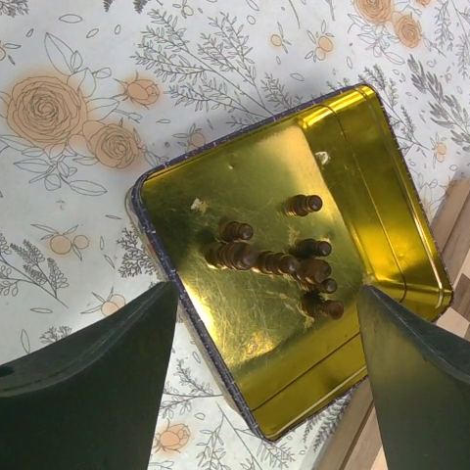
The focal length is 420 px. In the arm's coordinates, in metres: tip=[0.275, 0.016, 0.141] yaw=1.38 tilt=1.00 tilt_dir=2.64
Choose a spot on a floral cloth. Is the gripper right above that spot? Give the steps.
Floral cloth: pixel (32, 98)
Where the gripper would land: (183, 278)
Error right in the picture ≈ -0.087 m
Error up in the picture ≈ 0.102 m
Picture right, in the arm's axes = (cos(yaw), sin(yaw)) = (cos(1.38), sin(1.38)) = (0.190, 0.982)
Picture up, in the arm's axes = (-sin(yaw), cos(yaw)) = (-0.982, 0.190)
Move = error right × picture right + error up × picture up = -0.087 × (0.190, 0.982) + 0.102 × (-0.982, 0.190) = (-0.117, -0.066) m
Goal = tip + move = (0.275, 0.016) + (-0.117, -0.066) = (0.158, -0.050) m
Distance to move = √((-0.117)² + (-0.066)²) = 0.134 m
Lined up (within 0.02 m)? 0.134 ≥ 0.02, so no
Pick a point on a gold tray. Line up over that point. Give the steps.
Gold tray: pixel (320, 151)
Where the gripper would land: (183, 278)
Error right in the picture ≈ 0.099 m
Error up in the picture ≈ 0.092 m
Picture right, in the arm's axes = (cos(yaw), sin(yaw)) = (cos(1.38), sin(1.38)) = (0.190, 0.982)
Picture up, in the arm's axes = (-sin(yaw), cos(yaw)) = (-0.982, 0.190)
Move = error right × picture right + error up × picture up = 0.099 × (0.190, 0.982) + 0.092 × (-0.982, 0.190) = (-0.072, 0.115) m
Goal = tip + move = (0.275, 0.016) + (-0.072, 0.115) = (0.203, 0.131) m
Distance to move = √((-0.072)² + 0.115²) = 0.136 m
Lined up before moving (within 0.02 m)? 0.136 ≥ 0.02, so no
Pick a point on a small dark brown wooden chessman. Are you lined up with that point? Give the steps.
Small dark brown wooden chessman: pixel (303, 205)
Where the gripper would land: (183, 278)
Error right in the picture ≈ 0.079 m
Error up in the picture ≈ 0.049 m
Picture right, in the arm's axes = (cos(yaw), sin(yaw)) = (cos(1.38), sin(1.38)) = (0.190, 0.982)
Picture up, in the arm's axes = (-sin(yaw), cos(yaw)) = (-0.982, 0.190)
Move = error right × picture right + error up × picture up = 0.079 × (0.190, 0.982) + 0.049 × (-0.982, 0.190) = (-0.033, 0.087) m
Goal = tip + move = (0.275, 0.016) + (-0.033, 0.087) = (0.242, 0.103) m
Distance to move = √((-0.033)² + 0.087²) = 0.093 m
Lined up (within 0.02 m)? 0.093 ≥ 0.02, so no
